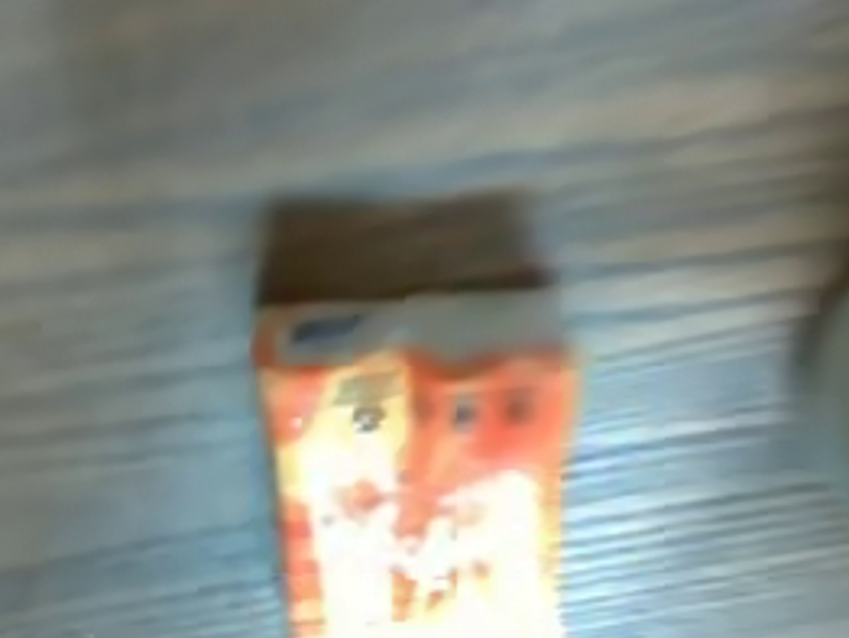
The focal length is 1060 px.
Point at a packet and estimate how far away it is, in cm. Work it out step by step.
Pixel: (416, 387)
Edges: (281, 510), (559, 497)
Span in the image = sqrt((559 - 281)^2 + (510 - 497)^2) = 278 px
Physical span: about 4.4 cm
Depth = focal length * physical span / span in the image = 1060 * 4.4 / 278 = 16.8 cm
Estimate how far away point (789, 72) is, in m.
0.170
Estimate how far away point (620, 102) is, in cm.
17.0
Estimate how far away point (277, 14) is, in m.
0.157
